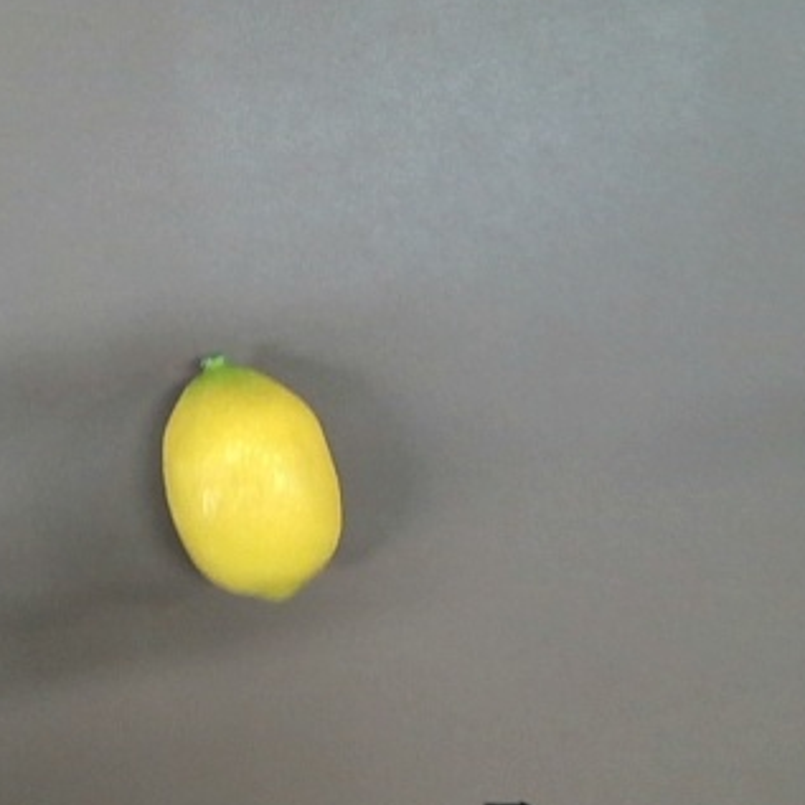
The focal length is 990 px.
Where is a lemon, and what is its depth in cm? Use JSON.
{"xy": [255, 481], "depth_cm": 33.7}
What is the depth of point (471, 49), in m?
0.364
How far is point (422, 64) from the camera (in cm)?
36.6
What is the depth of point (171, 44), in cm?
36.7
